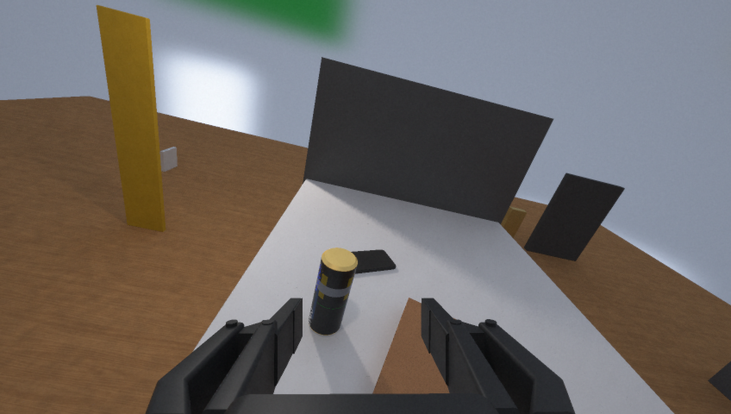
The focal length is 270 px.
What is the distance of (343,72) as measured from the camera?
0.854 meters

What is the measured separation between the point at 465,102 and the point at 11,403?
6.116 feet

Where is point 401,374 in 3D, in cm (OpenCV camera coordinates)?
(4.8, 22.3, 36.4)

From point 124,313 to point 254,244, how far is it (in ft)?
2.733

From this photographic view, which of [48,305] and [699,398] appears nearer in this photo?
[48,305]

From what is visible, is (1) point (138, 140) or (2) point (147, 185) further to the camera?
(2) point (147, 185)

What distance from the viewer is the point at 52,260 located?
151.6cm

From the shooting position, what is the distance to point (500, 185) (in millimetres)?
1002

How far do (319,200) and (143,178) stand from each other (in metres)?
1.588

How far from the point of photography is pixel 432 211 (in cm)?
100.2

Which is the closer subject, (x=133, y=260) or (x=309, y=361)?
(x=309, y=361)

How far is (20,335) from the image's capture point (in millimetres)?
1146

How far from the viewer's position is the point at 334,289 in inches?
15.13

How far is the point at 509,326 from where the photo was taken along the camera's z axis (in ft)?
1.790

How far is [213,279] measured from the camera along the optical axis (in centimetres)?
166.5

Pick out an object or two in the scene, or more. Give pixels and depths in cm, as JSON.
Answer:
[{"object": "box", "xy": [409, 359], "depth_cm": 38.9}, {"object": "can", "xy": [332, 290], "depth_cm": 38.5}, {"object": "phone", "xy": [373, 261], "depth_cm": 62.0}]

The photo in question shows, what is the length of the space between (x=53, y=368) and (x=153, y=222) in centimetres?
101.9

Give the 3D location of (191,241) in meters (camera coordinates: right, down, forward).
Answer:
(-1.224, 0.240, 1.927)
